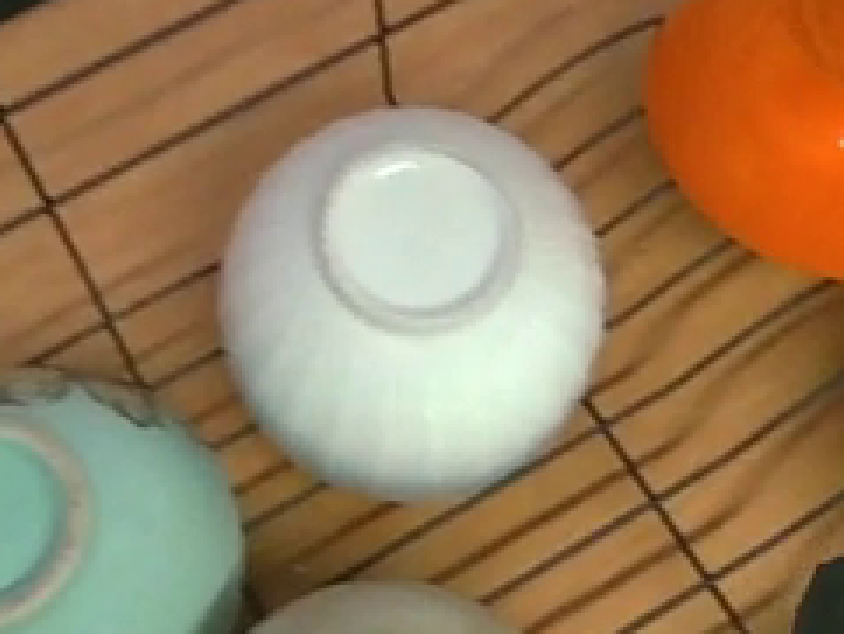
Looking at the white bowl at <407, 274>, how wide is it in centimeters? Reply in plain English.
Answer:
10.9 cm or so.
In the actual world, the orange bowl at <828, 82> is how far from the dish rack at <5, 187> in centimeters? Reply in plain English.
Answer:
The distance is about 27.3 cm.
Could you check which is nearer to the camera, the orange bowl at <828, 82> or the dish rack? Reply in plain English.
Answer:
The orange bowl is closest.
